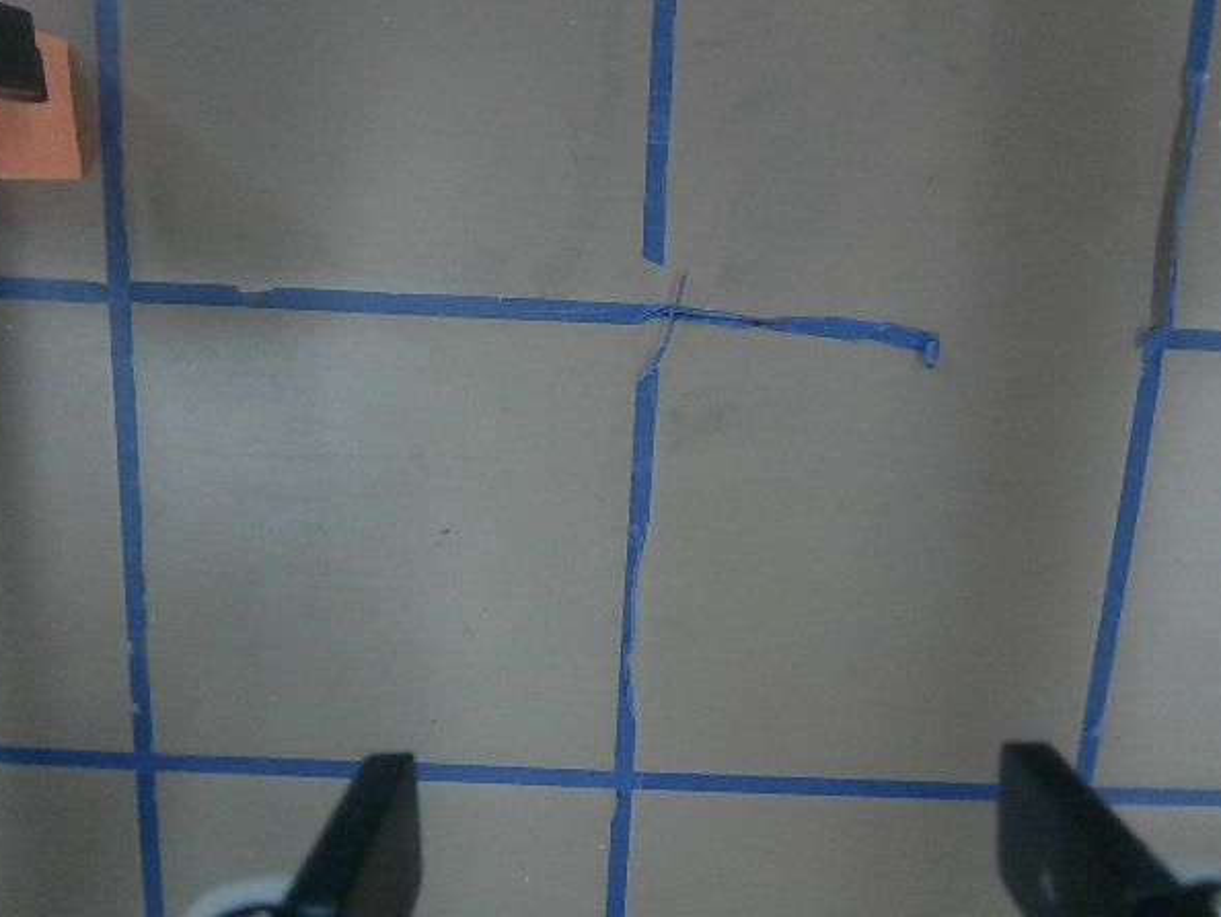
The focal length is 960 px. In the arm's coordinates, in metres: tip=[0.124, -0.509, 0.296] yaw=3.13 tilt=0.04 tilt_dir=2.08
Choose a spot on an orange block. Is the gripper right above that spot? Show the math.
Orange block: at (21, 140)
Where the gripper would land: (650, 464)
Error right in the picture ≈ -0.253 m
Error up in the picture ≈ 0.148 m
Picture right, in the arm's axes = (cos(yaw), sin(yaw)) = (cos(3.13), sin(3.13)) = (-1.000, 0.012)
Picture up, in the arm's axes = (-sin(yaw), cos(yaw)) = (-0.012, -1.000)
Move = error right × picture right + error up × picture up = -0.253 × (-1.000, 0.012) + 0.148 × (-0.012, -1.000) = (0.251, -0.151) m
New position = tip + move = (0.124, -0.509) + (0.251, -0.151) = (0.375, -0.660) m
Distance to move = √(0.251² + (-0.151)²) = 0.293 m
Lined up (within 0.02 m)? 0.293 ≥ 0.02, so no
